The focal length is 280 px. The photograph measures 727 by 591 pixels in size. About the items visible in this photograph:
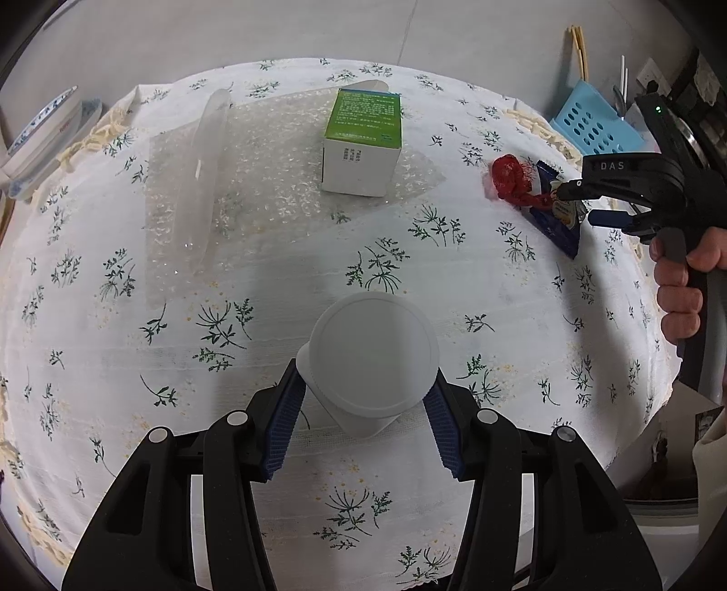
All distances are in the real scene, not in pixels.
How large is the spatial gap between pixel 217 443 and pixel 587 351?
0.27 meters

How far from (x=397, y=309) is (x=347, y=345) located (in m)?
0.02

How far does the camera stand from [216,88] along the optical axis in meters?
0.24

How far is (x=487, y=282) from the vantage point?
0.625 ft

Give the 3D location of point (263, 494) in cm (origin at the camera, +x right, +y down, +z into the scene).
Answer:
(-5.3, 10.6, 11.8)

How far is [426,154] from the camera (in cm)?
23.4

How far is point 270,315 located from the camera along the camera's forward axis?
156mm

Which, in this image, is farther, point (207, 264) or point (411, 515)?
point (207, 264)

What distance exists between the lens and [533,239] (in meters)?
0.22

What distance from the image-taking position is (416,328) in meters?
0.09

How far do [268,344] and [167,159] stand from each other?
20.1 cm

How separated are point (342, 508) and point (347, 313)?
0.12 m

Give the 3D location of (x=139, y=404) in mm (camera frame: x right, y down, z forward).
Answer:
(-133, 64, 120)

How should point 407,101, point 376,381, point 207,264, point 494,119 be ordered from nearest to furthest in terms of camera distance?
point 376,381 → point 207,264 → point 407,101 → point 494,119

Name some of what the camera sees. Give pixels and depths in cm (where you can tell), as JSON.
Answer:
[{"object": "clear plastic tube", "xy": [199, 177]}, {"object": "white plastic cup", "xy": [370, 358], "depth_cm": 8.1}, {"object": "clear bubble-wrap sheet", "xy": [255, 181]}, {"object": "floral tablecloth", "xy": [113, 341]}]

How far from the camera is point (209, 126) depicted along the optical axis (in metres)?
0.21

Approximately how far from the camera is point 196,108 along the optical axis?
0.721 ft

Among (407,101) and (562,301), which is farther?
(407,101)
